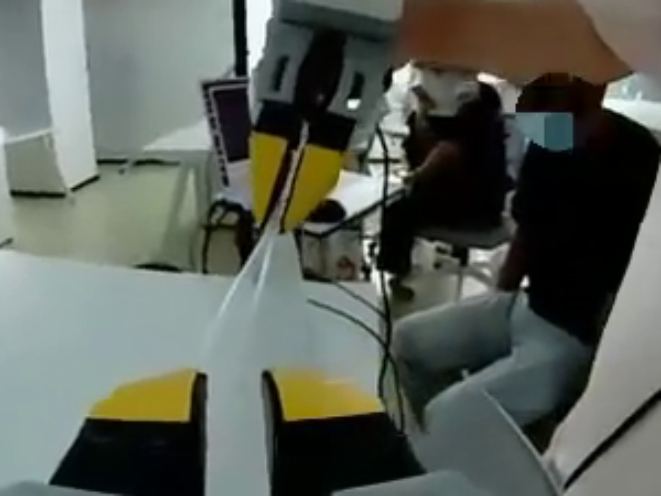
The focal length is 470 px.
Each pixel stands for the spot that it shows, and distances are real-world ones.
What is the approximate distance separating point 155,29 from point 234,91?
425.9 centimetres

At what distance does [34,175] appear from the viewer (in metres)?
3.88

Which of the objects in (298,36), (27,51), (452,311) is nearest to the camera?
(298,36)

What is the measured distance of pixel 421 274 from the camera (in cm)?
244.0

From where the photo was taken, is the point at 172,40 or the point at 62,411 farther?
the point at 172,40

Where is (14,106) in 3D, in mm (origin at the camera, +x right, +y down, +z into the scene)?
(-3071, -1292, 3633)

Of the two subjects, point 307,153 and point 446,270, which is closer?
point 307,153

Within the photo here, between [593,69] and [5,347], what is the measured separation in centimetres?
90.0

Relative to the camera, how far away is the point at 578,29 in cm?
33.4

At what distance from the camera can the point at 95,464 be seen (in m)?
0.07

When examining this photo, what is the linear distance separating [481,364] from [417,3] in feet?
3.08

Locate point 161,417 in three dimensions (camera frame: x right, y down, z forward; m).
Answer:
(-0.032, 0.036, 0.087)

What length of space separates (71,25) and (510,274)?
4578 millimetres

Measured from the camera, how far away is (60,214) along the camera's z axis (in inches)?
136.01

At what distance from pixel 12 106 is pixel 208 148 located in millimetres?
2945

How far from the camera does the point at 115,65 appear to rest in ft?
14.62

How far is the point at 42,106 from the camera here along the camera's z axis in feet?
11.90

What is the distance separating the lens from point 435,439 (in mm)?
438

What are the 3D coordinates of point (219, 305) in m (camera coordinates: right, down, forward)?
(-0.201, 0.109, 0.845)

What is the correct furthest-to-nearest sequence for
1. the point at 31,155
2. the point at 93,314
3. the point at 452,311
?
the point at 31,155, the point at 452,311, the point at 93,314

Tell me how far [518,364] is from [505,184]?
1331 millimetres

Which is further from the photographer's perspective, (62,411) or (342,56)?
(62,411)

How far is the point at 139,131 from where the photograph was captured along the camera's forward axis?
472.0 cm
